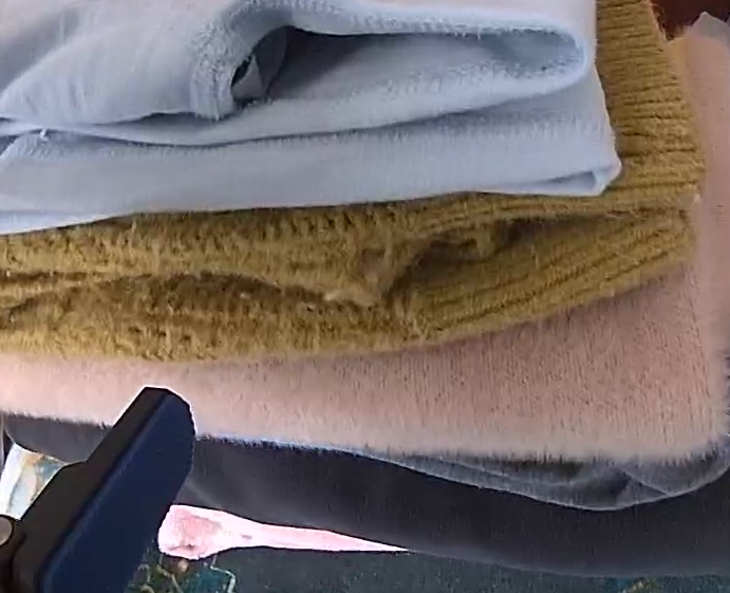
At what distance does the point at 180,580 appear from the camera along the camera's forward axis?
36.1cm

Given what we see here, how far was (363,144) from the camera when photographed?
0.424 ft

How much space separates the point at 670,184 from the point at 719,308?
0.04 meters

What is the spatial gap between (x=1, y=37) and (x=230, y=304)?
9.6cm

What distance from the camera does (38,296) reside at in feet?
0.69

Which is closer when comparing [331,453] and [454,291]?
[454,291]

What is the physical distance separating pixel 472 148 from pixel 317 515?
209 millimetres

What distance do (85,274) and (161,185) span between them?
6.4cm

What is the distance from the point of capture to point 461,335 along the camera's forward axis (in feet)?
0.55

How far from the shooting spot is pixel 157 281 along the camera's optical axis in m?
0.19

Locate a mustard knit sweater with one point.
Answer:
[306, 275]

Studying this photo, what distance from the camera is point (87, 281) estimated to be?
194mm

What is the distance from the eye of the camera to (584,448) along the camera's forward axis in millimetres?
172

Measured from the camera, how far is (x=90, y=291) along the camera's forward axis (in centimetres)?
20.1

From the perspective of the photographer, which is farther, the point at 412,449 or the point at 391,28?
the point at 412,449

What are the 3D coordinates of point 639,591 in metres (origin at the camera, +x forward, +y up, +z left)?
(0.300, -0.163, -0.139)

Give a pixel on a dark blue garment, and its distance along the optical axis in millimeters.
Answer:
(465,507), 262 millimeters

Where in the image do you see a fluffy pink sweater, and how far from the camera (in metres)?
(412, 391), 0.179 metres

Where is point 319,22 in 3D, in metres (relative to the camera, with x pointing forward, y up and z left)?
(0.121, 0.054, 0.010)

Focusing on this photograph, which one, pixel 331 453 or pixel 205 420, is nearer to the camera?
pixel 205 420
